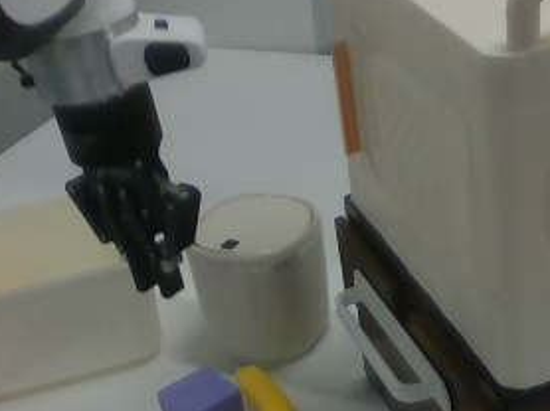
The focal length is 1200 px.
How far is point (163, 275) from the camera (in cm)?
96.2
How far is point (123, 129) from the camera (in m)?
0.884
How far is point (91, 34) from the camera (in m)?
0.840
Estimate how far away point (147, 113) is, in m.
0.897
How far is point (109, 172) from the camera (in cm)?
93.0
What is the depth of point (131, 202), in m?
0.921
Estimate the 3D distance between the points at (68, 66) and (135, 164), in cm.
9.4
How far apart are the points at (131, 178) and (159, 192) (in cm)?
2.4
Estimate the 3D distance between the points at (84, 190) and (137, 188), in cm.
7.6
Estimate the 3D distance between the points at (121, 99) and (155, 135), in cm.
3.8
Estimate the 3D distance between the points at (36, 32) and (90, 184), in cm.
20.5
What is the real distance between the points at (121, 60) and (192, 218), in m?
0.135
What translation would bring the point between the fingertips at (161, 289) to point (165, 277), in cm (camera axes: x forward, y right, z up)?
-2.6, 0.6, 0.9
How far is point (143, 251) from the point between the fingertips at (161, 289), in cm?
3.4
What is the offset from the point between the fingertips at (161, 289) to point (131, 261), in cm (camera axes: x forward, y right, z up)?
-1.3, -2.3, 2.2
